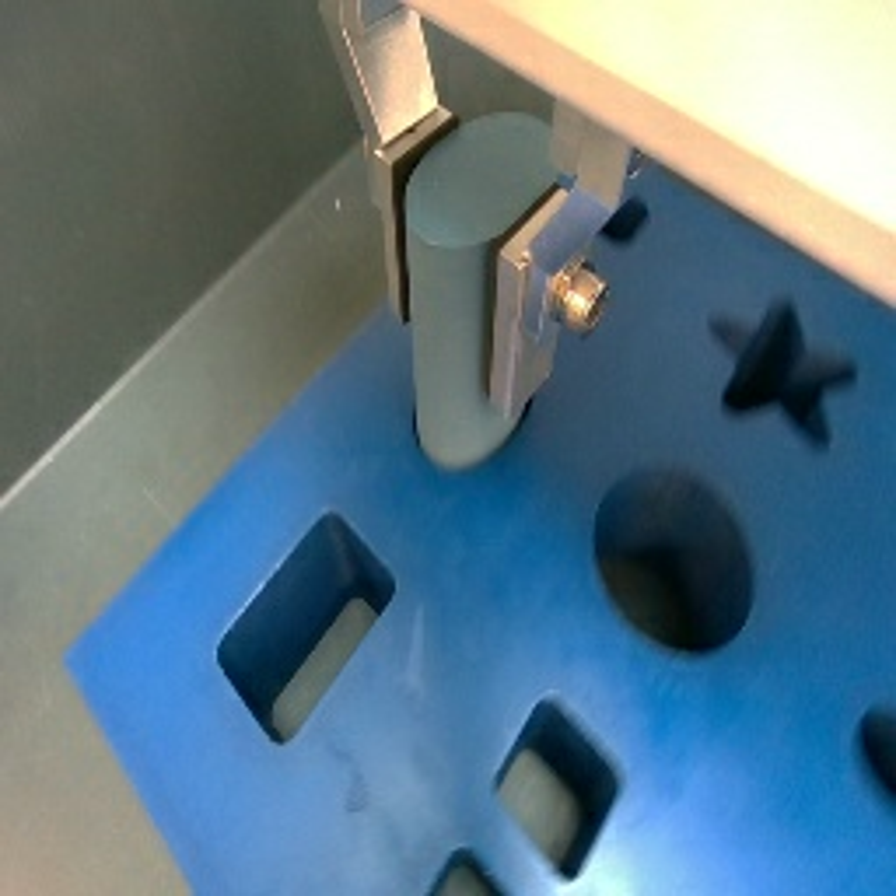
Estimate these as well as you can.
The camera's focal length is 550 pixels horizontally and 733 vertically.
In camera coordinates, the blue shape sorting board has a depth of 5.2 inches.
